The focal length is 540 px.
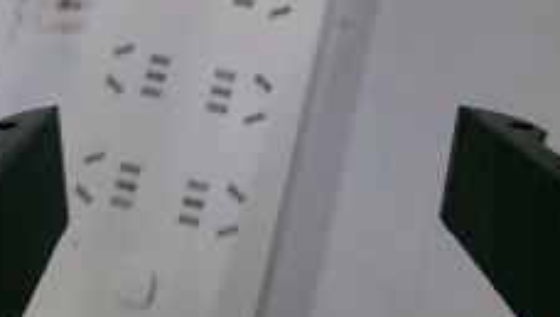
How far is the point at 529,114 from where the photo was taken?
236mm

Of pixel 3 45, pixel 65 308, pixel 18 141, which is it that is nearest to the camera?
pixel 18 141

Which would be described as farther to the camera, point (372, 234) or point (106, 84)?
point (372, 234)

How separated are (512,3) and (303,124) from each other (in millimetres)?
105

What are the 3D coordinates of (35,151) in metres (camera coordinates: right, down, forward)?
(-0.043, -0.001, 0.089)

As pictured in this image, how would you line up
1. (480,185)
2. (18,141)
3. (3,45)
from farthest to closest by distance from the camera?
(3,45) → (480,185) → (18,141)

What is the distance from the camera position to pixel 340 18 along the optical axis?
0.232 m

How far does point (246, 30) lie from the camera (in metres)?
0.199

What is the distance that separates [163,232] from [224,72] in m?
0.063

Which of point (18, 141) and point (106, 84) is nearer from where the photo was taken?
point (18, 141)

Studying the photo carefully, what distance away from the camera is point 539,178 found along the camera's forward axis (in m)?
0.088

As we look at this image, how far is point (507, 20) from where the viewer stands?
23.9 cm

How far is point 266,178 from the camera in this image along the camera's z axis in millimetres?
194

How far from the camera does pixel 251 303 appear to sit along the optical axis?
0.621 ft

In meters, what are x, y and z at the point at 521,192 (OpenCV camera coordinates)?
(0.039, 0.005, 0.093)

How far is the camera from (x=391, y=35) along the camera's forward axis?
23.4 centimetres

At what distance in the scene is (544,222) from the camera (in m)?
0.088

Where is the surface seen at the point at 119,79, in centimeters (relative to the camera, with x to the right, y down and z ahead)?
(-6.0, -2.9, 19.2)

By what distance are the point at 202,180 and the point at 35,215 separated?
10.3 centimetres

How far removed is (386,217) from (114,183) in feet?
0.362

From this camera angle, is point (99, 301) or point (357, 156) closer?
point (99, 301)

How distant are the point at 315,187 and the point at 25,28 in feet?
0.469

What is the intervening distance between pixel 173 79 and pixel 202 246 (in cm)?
6.2
